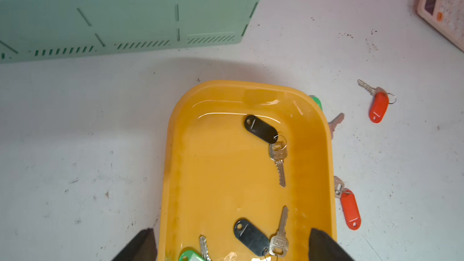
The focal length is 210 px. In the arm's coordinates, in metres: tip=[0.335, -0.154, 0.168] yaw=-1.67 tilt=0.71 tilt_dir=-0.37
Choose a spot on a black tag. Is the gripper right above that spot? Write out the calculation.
Black tag: pixel (255, 125)
Where the gripper would land: (200, 201)
Gap right in the picture ≈ 0.066 m
Gap up in the picture ≈ 0.085 m
Picture right, in the arm's axes = (cos(yaw), sin(yaw)) = (cos(-1.67), sin(-1.67)) = (-0.099, -0.995)
Picture up, in the arm's axes = (-sin(yaw), cos(yaw)) = (0.995, -0.099)
Move = gap right × picture right + gap up × picture up = 0.066 × (-0.099, -0.995) + 0.085 × (0.995, -0.099) = (0.078, -0.074) m
Goal = tip + move = (0.335, -0.154) + (0.078, -0.074) = (0.413, -0.228) m
Distance to move = √(0.078² + (-0.074)²) = 0.108 m
Lined up (within 0.02 m)? 0.108 ≥ 0.02, so no
